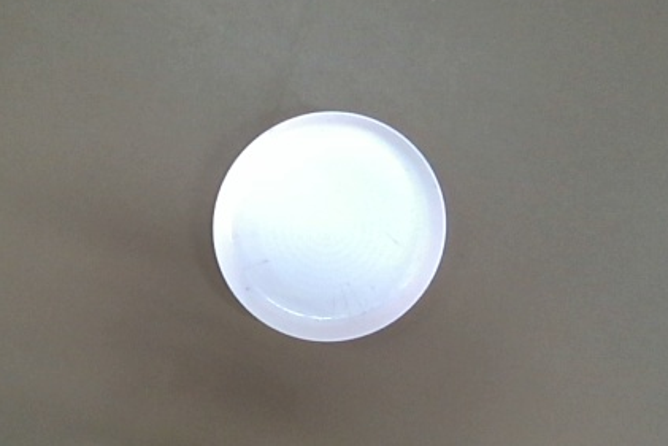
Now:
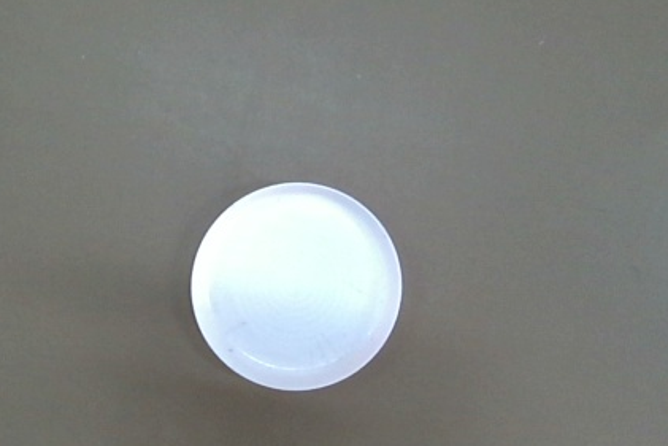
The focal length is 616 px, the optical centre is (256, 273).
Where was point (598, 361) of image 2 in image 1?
[643, 351]
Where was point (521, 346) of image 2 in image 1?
[561, 325]
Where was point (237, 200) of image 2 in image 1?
[276, 125]
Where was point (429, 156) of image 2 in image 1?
[497, 101]
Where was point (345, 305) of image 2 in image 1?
[378, 256]
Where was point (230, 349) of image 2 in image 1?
[247, 288]
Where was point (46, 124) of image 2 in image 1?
[73, 10]
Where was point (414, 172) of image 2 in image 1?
[478, 117]
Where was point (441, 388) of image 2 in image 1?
[468, 358]
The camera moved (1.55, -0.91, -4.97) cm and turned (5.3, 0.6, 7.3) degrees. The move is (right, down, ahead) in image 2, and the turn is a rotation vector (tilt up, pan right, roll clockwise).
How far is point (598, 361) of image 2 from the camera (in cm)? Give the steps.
In image 1: (643, 351)
Lens distortion: small
With the camera's turn undone = (643, 351) rotated by (-5.3, -0.6, -7.3) degrees = (649, 359)
Shift in x = 649 - 598 = 51 px
Pixels from centre = 649 - 256 = 393 px
Depth = (focal length × move right - pixels from centre × move ahead) / shift = (616 × 1.55 - 393 × (-4.97)) / 51 = (954.8 - (-1953.21)) / 51 = 2908.01 / 51 = 57.0 cm
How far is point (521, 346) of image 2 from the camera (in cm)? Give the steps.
In image 1: (561, 325)
Lens distortion: small
With the camera's turn undone = (561, 325) rotated by (-5.3, -0.6, -7.3) degrees = (564, 343)
Shift in x = 564 - 521 = 43 px
Pixels from centre = 564 - 256 = 308 px
Depth = (focal length × move right - pixels from centre × move ahead) / shift = (616 × 1.55 - 308 × (-4.97)) / 43 = (954.8 - (-1530.76)) / 43 = 2485.56 / 43 = 57.8 cm
